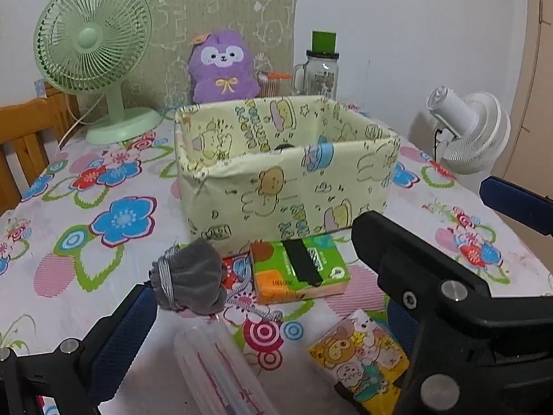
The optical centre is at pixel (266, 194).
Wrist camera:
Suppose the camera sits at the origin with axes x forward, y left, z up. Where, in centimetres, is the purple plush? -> (51.2, 9.2, 28.6)
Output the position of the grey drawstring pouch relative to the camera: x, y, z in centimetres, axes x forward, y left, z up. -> (18.9, 5.7, -4.9)
